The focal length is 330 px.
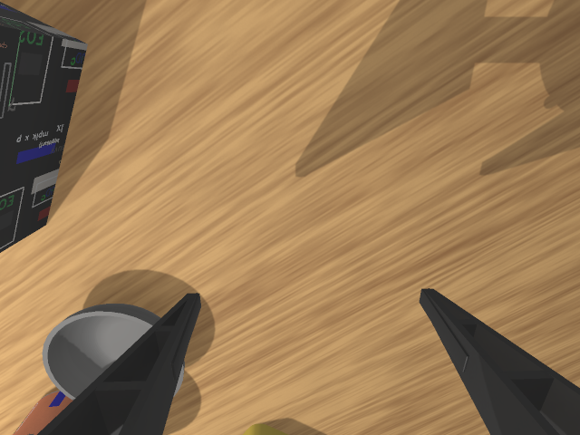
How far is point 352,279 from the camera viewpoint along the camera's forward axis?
0.218 metres

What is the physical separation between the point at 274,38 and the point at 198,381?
237 millimetres

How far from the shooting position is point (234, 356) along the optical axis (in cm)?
24.0

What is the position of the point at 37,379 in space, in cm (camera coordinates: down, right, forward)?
(12.0, -18.7, 24.3)

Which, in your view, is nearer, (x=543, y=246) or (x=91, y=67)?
(x=91, y=67)

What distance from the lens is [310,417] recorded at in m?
0.267

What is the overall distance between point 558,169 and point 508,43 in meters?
0.081

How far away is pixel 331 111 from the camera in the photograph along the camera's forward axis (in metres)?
0.178

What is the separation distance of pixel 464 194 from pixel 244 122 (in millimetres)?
137

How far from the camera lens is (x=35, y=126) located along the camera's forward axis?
15.0cm

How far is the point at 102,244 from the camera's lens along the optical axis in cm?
20.3

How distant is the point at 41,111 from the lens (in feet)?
0.489

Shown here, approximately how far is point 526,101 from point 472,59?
0.131ft

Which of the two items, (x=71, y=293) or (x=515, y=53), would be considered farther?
(x=71, y=293)

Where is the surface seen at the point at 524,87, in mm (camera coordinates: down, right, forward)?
(-70, 125, 176)

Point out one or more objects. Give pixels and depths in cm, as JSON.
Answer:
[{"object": "bowl", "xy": [93, 344], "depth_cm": 22.6}]

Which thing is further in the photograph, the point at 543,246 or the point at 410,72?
the point at 543,246

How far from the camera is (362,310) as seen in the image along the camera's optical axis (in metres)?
0.228
